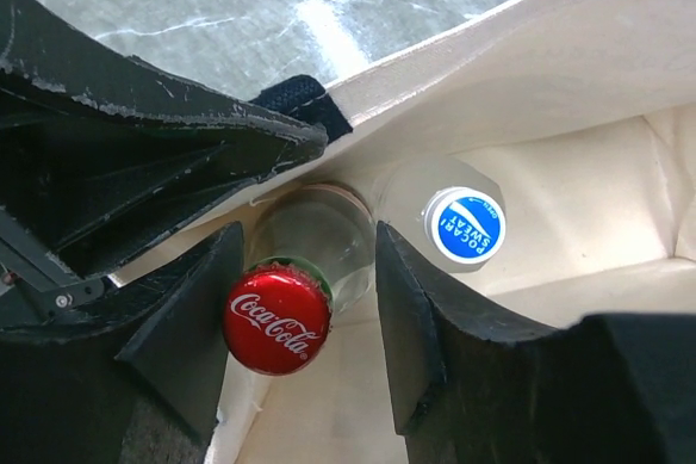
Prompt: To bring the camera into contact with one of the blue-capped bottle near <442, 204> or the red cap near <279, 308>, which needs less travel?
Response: the red cap

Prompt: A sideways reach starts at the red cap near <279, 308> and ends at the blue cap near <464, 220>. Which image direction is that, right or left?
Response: right

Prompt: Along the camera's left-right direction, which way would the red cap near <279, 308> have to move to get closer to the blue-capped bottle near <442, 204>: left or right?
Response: right

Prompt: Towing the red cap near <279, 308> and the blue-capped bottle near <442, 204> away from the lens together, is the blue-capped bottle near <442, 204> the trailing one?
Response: no

